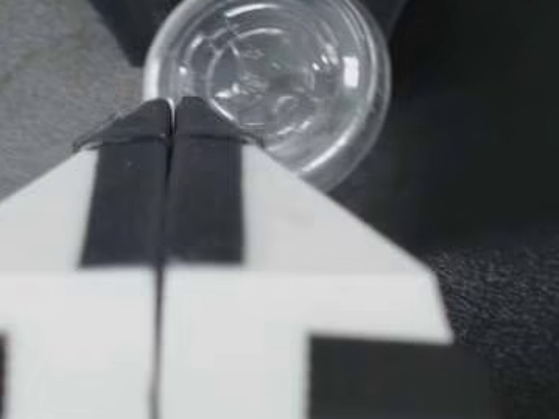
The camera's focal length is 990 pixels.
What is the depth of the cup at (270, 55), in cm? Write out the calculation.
Physical size ≈ 4.4 cm
Edge pixels: (177, 7), (385, 116)
Size in the image = √((385 − 177)² + (116 − 7)²) = 235 px
Depth = focal length × physical size ÷ size in the image = 990 × 4.4 ÷ 235 = 18.5 cm
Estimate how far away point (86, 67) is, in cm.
23.3
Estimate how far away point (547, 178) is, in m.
0.190
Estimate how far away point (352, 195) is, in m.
0.202
